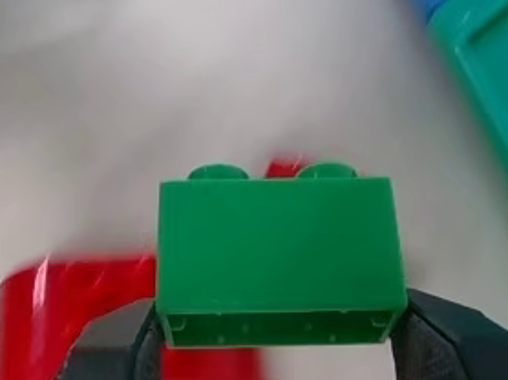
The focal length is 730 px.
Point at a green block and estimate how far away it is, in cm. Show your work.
Position in the image: (264, 260)
Opposite edges: (160, 258), (399, 251)
Span in pixels = √((399 − 160)² + (258 − 251)²) = 239 px
Real span ≈ 3.1 cm
Distance from the camera = focal length × real span ÷ span in pixels = 730 × 3.1 ÷ 239 = 9.5 cm
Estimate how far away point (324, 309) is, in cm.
9.2
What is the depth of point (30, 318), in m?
0.157
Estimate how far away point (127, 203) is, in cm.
20.0
